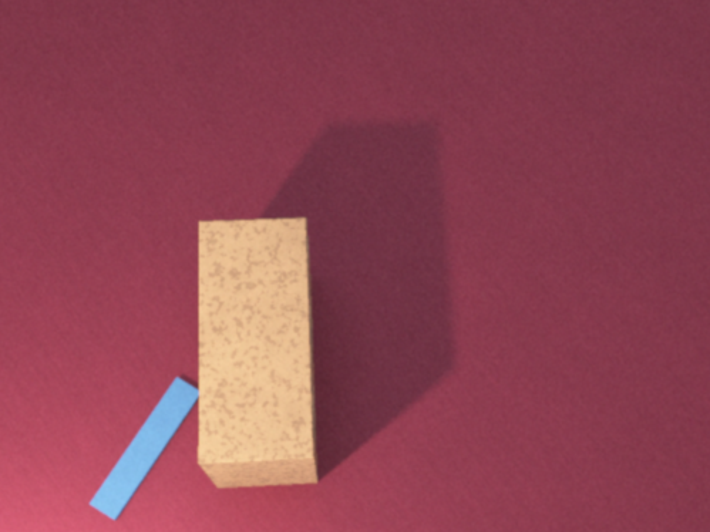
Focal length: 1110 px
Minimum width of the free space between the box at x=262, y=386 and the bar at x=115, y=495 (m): 0.012
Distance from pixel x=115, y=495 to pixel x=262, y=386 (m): 0.170
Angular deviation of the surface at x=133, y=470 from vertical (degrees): 90
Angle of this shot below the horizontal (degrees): 72
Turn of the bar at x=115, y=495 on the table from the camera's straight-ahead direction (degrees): 29
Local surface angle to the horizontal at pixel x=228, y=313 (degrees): 0
